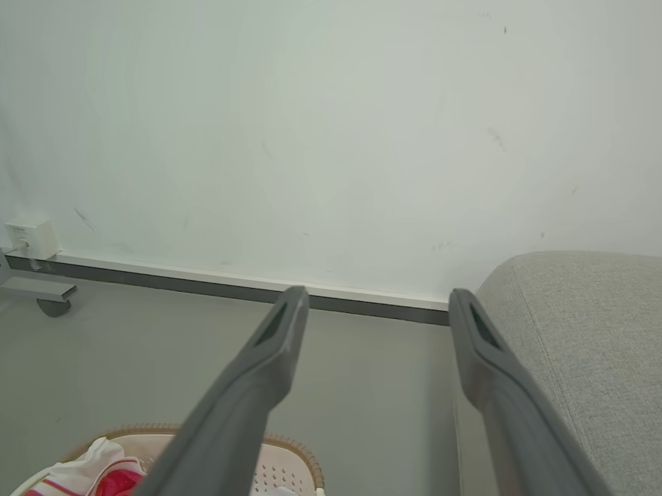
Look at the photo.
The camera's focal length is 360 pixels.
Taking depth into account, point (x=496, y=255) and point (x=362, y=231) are 11.2 inches apart.
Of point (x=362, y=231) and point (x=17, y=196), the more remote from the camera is point (x=17, y=196).
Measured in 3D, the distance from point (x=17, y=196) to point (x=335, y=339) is 33.0 inches.
